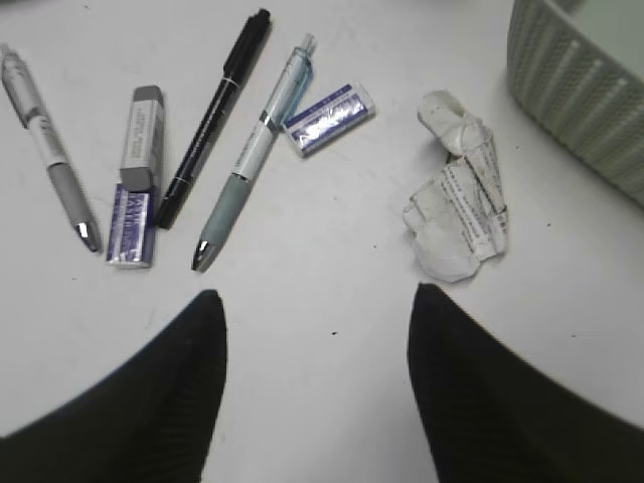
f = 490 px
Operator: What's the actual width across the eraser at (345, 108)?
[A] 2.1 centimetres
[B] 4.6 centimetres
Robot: [A] 2.1 centimetres
